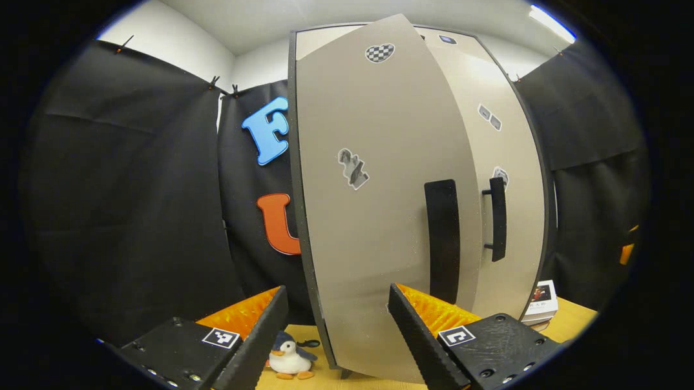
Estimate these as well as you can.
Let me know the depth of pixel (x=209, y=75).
109.5 cm
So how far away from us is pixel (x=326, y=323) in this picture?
31.2 cm
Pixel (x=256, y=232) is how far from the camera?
87.3 cm
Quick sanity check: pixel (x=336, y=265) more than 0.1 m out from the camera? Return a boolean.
True
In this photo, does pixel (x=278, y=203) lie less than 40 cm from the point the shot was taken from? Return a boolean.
False
